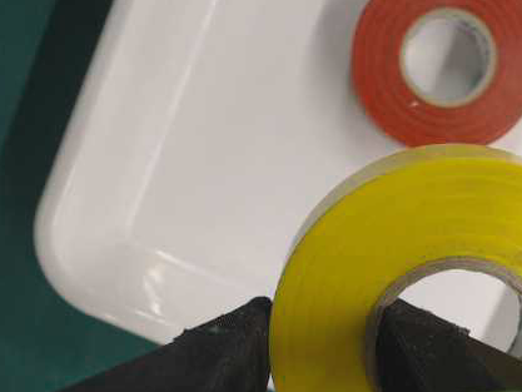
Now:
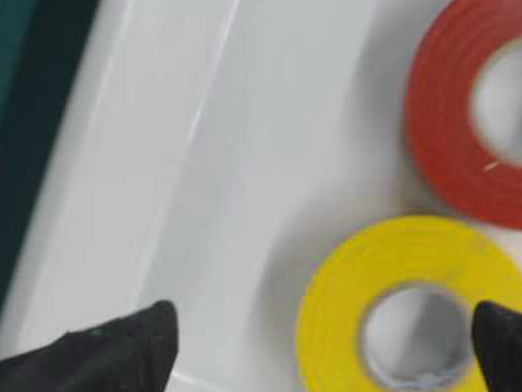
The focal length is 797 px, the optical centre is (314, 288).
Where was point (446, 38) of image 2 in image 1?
[381, 8]
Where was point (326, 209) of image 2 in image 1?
[293, 141]
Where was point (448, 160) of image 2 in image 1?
[384, 101]
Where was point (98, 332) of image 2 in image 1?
on the gripper
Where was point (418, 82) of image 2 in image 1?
[361, 41]
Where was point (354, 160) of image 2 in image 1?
[315, 103]
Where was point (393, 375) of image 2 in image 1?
hidden
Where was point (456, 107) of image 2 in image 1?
[389, 60]
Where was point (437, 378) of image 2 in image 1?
hidden
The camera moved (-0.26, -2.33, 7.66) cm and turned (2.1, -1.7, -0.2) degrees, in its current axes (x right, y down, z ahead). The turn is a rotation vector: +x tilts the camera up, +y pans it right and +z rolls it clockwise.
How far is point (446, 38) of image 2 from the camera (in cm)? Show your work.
Match in image 1: (381, 8)
Lens distortion: small
With the camera's turn undone = (381, 8) rotated by (-2.1, 1.7, 0.2) degrees = (405, 40)
Parallax in x = 405 - 446 = -41 px
Pixels from centre = 405 - 314 = 91 px
Depth = (focal length × move right - pixels from centre × move ahead) / parallax = (797 × (-0.26) - 91 × 7.66) / (-41) = (-207.22 - 697.06) / (-41) = -904.28 / (-41) = 22.1 cm
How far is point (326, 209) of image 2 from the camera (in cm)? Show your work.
Match in image 1: (293, 141)
Lens distortion: small
With the camera's turn undone = (293, 141) rotated by (-2.1, 1.7, 0.2) degrees = (317, 171)
Parallax in y = 171 - 209 = -38 px
Pixels from centre = 171 - 288 = -117 px
Depth = (focal length × move down - pixels from centre × move ahead) / parallax = (797 × (-2.33) - (-117) × 7.66) / (-38) = (-1857.01 - (-896.22)) / (-38) = -960.79 / (-38) = 25.3 cm
